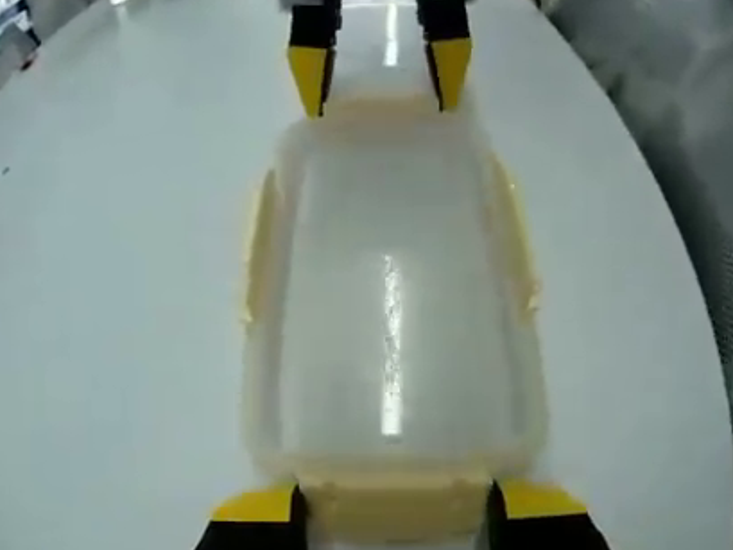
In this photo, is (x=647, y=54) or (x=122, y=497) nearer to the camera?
(x=122, y=497)

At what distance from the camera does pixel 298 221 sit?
181 millimetres

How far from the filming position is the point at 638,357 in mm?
135

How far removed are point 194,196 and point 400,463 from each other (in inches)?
6.81

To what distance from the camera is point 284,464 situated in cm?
12.6

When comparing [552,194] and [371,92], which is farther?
[371,92]

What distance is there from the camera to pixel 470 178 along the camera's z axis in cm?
18.8

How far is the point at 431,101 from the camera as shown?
22.3cm

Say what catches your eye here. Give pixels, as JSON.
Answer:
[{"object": "lidded clear container", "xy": [395, 325]}, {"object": "white table", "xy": [63, 343]}]

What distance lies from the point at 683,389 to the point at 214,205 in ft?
0.835

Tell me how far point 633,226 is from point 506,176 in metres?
0.077

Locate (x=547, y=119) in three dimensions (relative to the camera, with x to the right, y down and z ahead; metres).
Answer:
(0.116, -0.105, 0.214)

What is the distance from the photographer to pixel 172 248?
18.0 cm

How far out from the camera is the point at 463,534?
0.359ft

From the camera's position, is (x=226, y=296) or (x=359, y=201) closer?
(x=226, y=296)

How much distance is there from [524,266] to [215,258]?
144 millimetres

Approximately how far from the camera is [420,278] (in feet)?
0.527

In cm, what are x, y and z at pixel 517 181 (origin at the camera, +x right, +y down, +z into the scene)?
(7.9, -5.1, 18.6)
